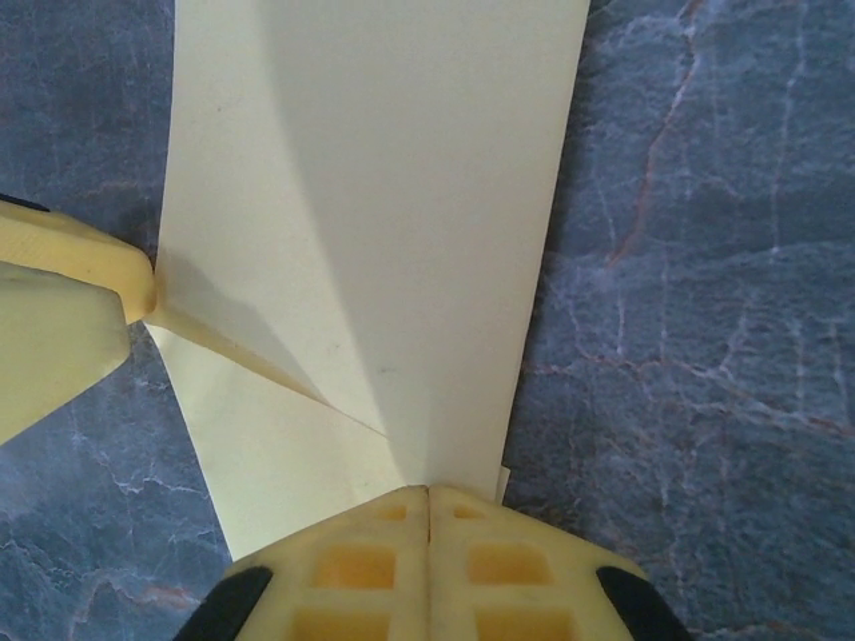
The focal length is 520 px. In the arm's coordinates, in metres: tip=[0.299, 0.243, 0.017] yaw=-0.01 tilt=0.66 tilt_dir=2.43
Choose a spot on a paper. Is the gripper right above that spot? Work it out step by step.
Paper: at (366, 147)
Going straight down, the gripper lands at: (438, 510)
Error right in the picture: about -0.013 m
Error up in the picture: about 0.066 m
Picture right, in the arm's axes = (cos(yaw), sin(yaw)) = (cos(-0.01), sin(-0.01)) = (1.000, -0.010)
Picture up, in the arm's axes = (-sin(yaw), cos(yaw)) = (0.010, 1.000)
Move = error right * picture right + error up * picture up = -0.013 * (1.000, -0.010) + 0.066 * (0.010, 1.000) = (-0.012, 0.066) m
Target = tip + move = (0.299, 0.243) + (-0.012, 0.066) = (0.287, 0.309) m
Length of the move = sqrt((-0.012)^2 + 0.066^2) = 0.067 m
Lined up (within 0.02 m)? 0.067 >= 0.02, so no
